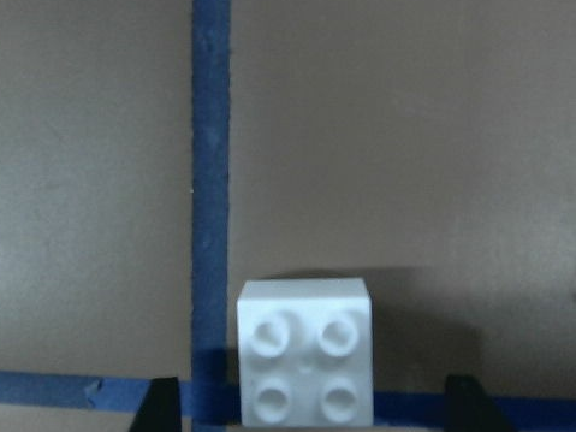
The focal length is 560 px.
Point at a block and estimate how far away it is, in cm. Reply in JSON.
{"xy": [303, 329], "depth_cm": 13.8}
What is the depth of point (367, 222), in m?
0.153
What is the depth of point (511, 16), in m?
0.146
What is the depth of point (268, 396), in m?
0.139
